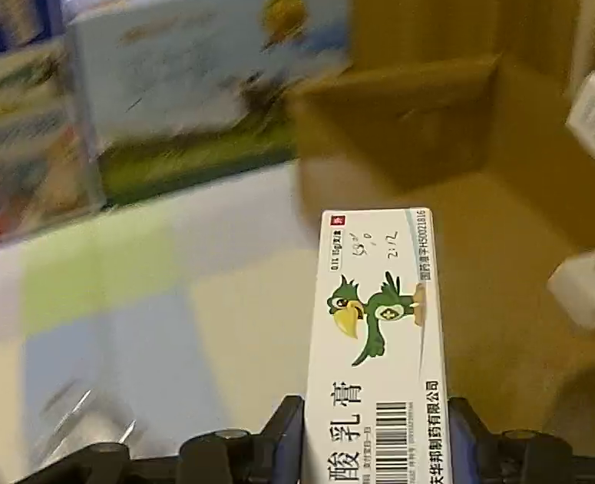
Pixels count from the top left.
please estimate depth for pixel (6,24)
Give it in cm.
I'd say 42.0 cm.
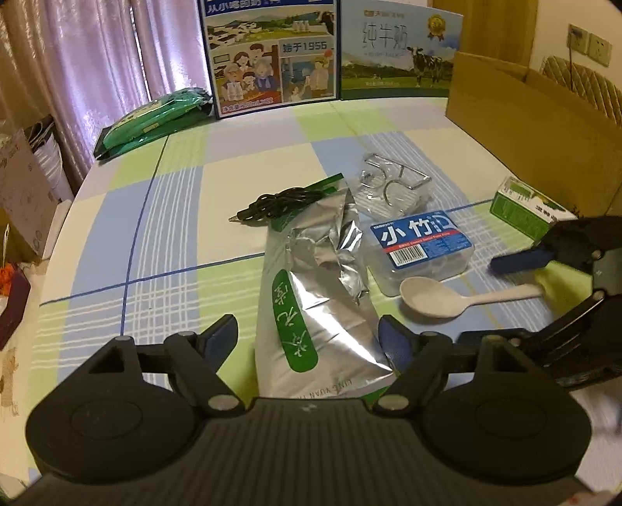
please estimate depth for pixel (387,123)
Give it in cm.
I'd say 41.0 cm.
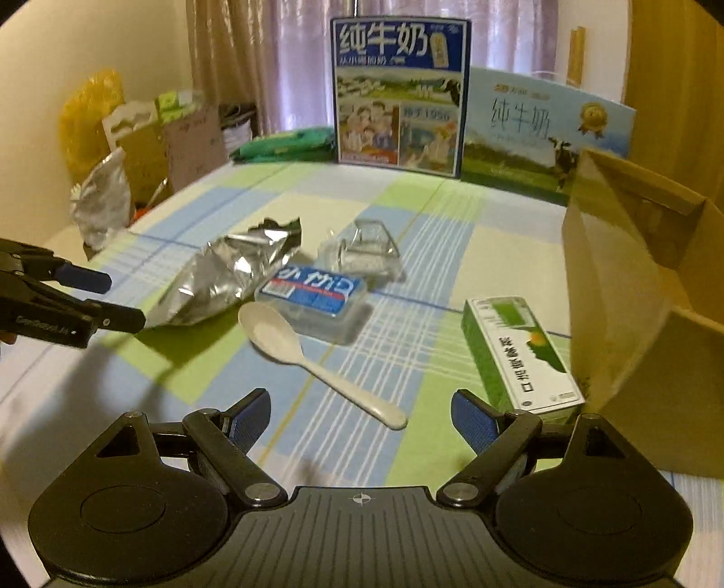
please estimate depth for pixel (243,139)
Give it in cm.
I'd say 134.9 cm.
